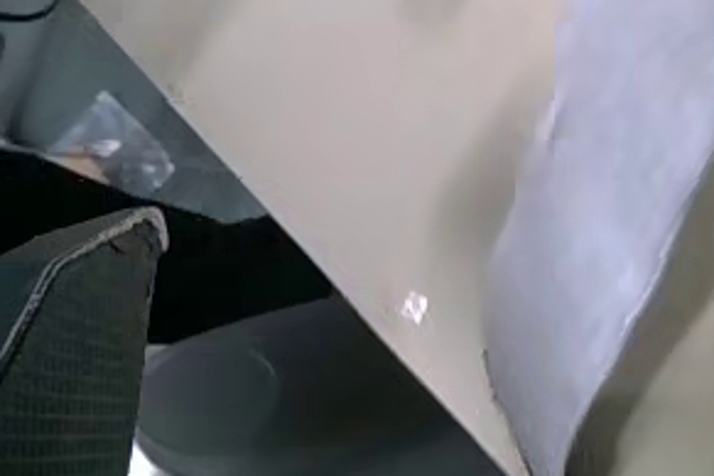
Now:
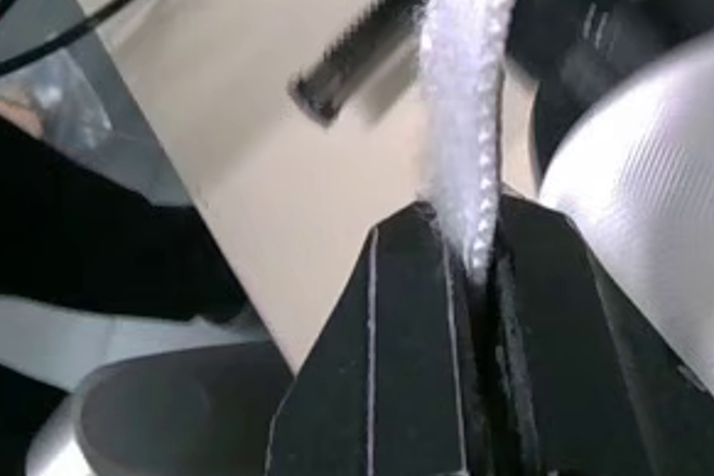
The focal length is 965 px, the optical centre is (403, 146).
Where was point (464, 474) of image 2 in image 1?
on the gripper
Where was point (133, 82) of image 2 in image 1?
[102, 14]
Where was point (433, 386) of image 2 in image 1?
on the gripper
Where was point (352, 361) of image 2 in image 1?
on the gripper
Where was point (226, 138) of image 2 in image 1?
[201, 32]
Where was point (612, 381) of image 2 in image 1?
on the gripper
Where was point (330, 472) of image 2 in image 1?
on the gripper
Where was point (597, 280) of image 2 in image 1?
on the gripper
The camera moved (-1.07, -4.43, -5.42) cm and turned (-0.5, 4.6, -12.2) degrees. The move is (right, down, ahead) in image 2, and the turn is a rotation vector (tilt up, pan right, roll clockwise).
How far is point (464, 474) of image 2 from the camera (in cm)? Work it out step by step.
Same point in image 1: it moves with the camera, so can't triangulate
Depth by eye ≈ 6.2 cm
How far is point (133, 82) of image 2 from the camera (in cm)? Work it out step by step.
Same point in image 1: (102, 14)
Lens distortion: small
Corrected for the turn = (102, 14) rotated by (0.5, -4.6, 12.2) degrees = (52, -69)
Disparity in y = -69 - 82 = -151 px
Pixels from centre = -69 - 146 = -215 px
Depth = (focal length * move down - pixels from centre * move ahead) / disparity = (965 * (-4.43) - (-215) * (-5.42)) / (-151) = (-4274.95 - 1165.3) / (-151) = -5440.25 / (-151) = 36.0 cm
